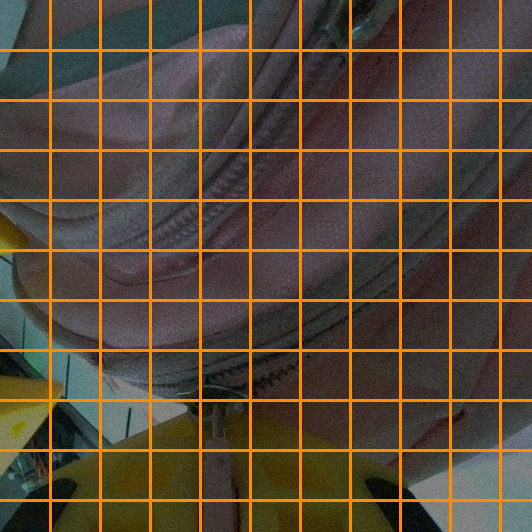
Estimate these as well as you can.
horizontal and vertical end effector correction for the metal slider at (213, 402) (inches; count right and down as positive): 0.0, -0.4
